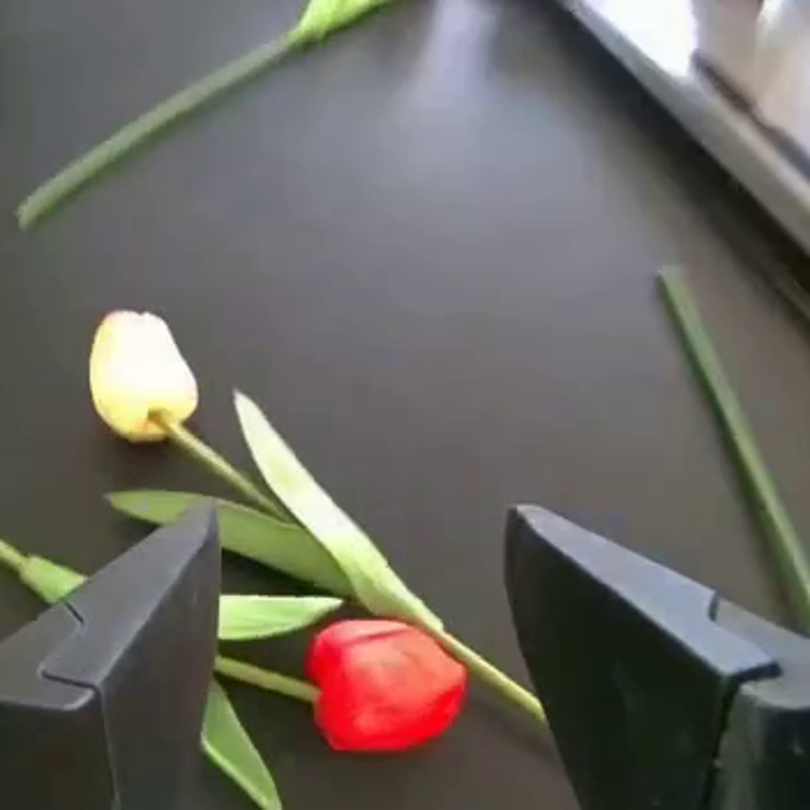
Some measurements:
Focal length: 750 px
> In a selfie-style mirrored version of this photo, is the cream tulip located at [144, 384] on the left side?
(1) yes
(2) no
(2) no
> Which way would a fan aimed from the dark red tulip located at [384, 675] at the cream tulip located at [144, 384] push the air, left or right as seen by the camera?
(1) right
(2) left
(2) left
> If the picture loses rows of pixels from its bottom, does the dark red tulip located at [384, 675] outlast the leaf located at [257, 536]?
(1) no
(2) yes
(1) no
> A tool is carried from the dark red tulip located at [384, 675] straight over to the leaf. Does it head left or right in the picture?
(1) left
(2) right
(1) left
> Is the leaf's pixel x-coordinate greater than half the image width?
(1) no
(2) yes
(1) no
